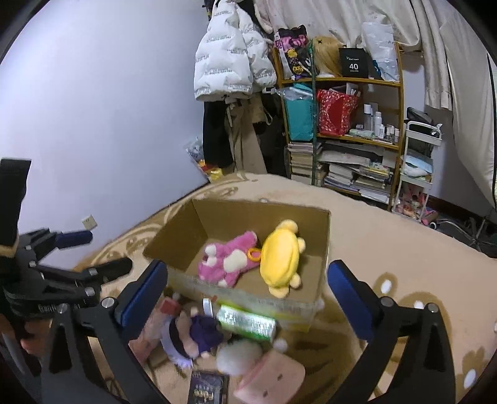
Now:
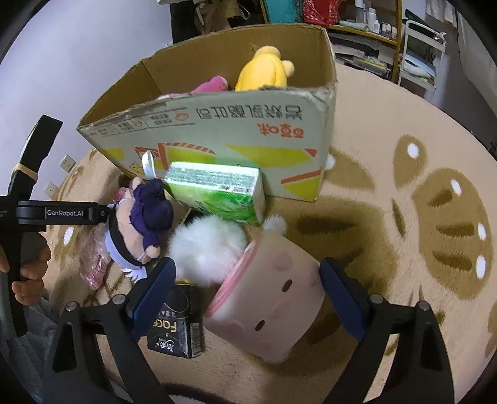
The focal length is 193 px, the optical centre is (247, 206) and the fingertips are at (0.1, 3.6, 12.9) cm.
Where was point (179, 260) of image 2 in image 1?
[222, 361]
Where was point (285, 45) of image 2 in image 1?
[302, 220]
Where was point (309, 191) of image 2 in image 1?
[303, 329]
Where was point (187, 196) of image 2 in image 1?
[231, 329]
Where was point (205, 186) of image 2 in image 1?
[244, 327]
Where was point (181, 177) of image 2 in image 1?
[228, 318]
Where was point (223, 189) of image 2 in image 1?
[254, 330]
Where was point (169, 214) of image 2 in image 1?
[220, 338]
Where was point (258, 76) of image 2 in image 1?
[280, 255]
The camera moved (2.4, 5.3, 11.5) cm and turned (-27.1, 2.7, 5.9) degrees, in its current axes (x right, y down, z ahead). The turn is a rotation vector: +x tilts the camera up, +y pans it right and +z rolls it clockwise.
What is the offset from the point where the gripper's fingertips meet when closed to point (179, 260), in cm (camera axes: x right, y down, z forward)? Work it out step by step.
In image 1: (222, 361)
Lens distortion: too large to triangulate
Estimated depth ≈ 12.7 cm
Right of the camera ≈ -4.9 cm
Down from the camera ≈ 3.9 cm
Offset = (right, down, depth) − fingertips = (-4.9, 3.9, 12.7) − (0.1, 3.6, 12.9) = (-5.0, 0.3, -0.2) cm
If I closed now, would that point be between the fingertips? maybe
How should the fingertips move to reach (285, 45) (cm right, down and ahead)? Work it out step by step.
In image 1: (302, 220)
Lens distortion: too large to triangulate
Estimated depth ≈ 14.6 cm
Right of the camera ≈ 3.9 cm
Down from the camera ≈ -16.9 cm
Offset = (right, down, depth) − fingertips = (3.9, -16.9, 14.6) − (0.1, 3.6, 12.9) = (3.8, -20.5, 1.7) cm
If I closed now, would that point be between the fingertips? no
